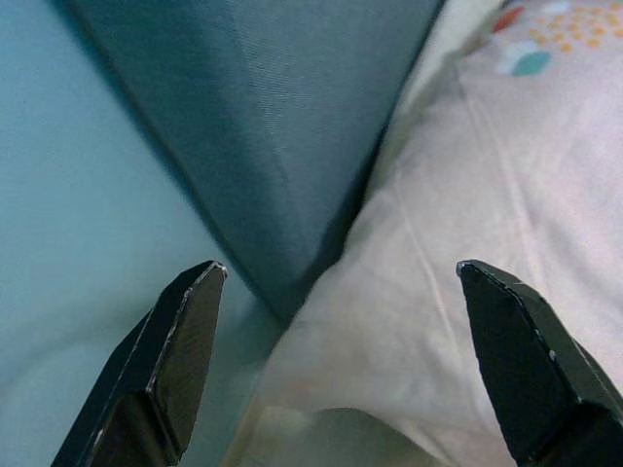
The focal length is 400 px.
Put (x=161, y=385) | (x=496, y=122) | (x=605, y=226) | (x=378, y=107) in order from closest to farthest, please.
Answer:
(x=161, y=385)
(x=605, y=226)
(x=496, y=122)
(x=378, y=107)

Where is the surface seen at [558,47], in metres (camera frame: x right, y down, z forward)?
(0.161, -0.122, 0.263)

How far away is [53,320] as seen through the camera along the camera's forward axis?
25.1cm

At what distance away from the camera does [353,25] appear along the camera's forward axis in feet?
0.893

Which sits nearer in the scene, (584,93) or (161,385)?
(161,385)

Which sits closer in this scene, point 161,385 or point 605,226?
point 161,385

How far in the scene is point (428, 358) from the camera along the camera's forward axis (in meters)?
0.200

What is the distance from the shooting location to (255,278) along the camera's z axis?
0.418m

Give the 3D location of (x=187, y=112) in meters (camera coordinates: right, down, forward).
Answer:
(-0.070, -0.066, 0.220)

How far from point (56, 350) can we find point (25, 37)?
0.608 feet

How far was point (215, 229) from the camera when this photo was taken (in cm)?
36.3

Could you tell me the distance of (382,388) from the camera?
21.8cm

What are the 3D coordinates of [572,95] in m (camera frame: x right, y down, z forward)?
(0.152, -0.080, 0.233)

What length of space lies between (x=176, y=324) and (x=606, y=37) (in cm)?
30.7

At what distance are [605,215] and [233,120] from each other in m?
0.192

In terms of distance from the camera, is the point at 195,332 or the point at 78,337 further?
the point at 78,337

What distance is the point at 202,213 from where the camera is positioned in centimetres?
35.1

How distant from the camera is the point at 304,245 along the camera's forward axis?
320 mm

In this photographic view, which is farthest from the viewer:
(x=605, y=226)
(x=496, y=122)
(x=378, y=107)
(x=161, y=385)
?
(x=378, y=107)

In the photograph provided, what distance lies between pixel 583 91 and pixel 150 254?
1.029 feet

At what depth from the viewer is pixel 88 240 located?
0.261 metres

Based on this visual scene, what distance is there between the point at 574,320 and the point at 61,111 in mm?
281

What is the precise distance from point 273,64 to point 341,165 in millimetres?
135
